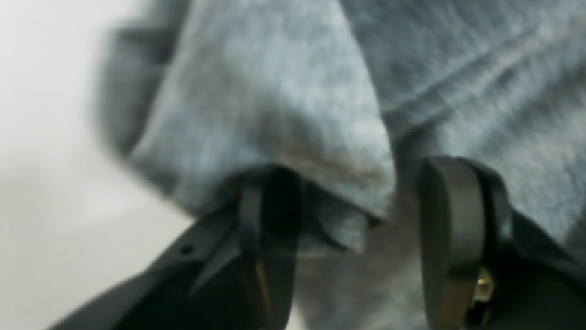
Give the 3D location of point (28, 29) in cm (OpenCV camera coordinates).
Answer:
(-8.5, -4.3, 15.7)

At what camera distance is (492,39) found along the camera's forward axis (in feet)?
0.329

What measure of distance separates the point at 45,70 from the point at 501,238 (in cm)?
15.8

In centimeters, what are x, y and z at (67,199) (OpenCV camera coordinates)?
(-8.8, 1.5, 18.1)

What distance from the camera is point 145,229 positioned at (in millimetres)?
169

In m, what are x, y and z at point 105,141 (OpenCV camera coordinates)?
(-0.065, -0.007, 0.161)

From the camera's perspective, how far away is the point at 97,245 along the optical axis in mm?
185

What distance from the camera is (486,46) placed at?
100 mm

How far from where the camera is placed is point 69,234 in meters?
0.189

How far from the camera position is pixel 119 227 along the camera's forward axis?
0.175 metres

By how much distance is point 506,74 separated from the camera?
0.323 feet

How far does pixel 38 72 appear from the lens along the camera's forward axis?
0.532 ft

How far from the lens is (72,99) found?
0.160 meters
